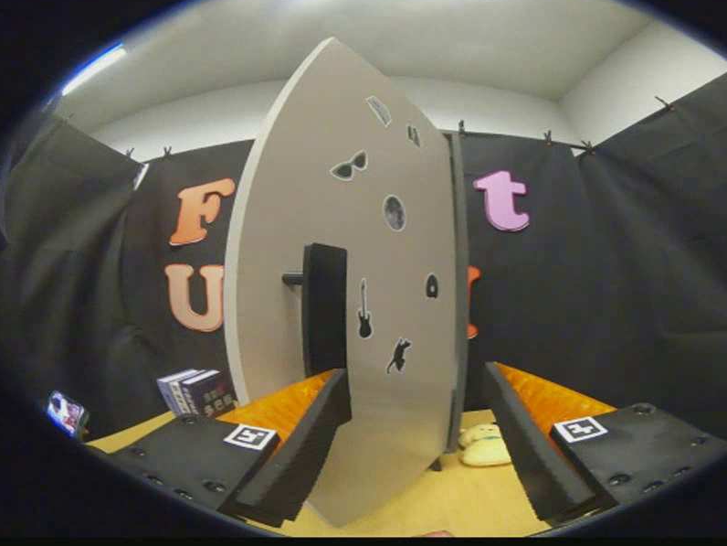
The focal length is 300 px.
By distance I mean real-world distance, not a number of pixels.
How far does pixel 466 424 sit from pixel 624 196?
1.135m

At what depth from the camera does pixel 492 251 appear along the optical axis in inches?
37.45

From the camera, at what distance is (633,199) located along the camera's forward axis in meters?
0.766

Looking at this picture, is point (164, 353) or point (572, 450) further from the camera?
point (164, 353)

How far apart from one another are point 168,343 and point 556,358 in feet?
4.850

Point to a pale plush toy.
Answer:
[486, 446]

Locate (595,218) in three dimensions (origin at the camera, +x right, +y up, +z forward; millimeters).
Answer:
(930, 261, 934)

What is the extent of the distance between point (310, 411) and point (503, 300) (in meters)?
0.945

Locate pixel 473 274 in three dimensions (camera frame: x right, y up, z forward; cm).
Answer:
(36.3, -0.7, 94.4)

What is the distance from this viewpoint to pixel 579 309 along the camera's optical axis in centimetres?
87.5

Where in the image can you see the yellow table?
(451, 500)

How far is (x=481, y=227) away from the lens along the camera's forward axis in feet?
3.187

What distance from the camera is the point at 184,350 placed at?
38.75 inches

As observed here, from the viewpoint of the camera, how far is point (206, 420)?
0.281 feet

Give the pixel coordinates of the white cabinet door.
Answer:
(370,230)

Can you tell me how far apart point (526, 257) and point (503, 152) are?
518mm

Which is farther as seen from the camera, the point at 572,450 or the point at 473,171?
the point at 473,171

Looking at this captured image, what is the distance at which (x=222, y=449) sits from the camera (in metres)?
0.069

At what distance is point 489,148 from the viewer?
104.3cm
